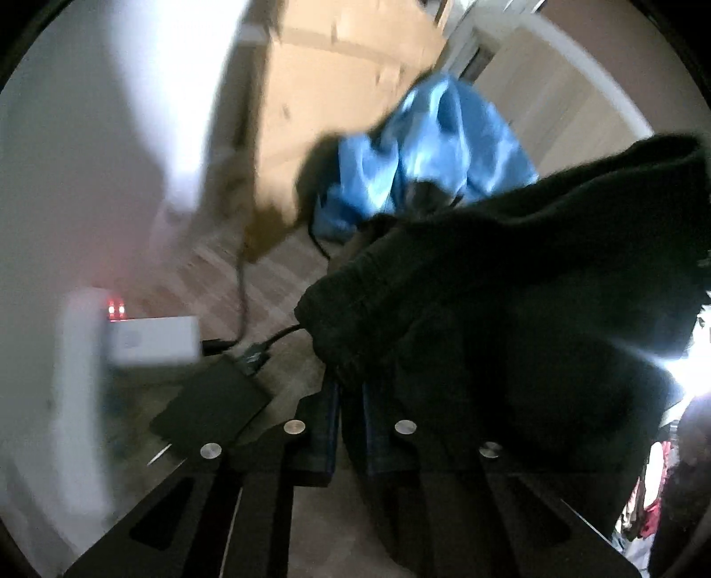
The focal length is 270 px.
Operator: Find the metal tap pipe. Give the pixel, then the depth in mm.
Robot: The camera can't see the metal tap pipe from here.
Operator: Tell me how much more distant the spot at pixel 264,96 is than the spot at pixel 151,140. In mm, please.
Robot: 25 mm
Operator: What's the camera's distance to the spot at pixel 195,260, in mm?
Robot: 195 mm
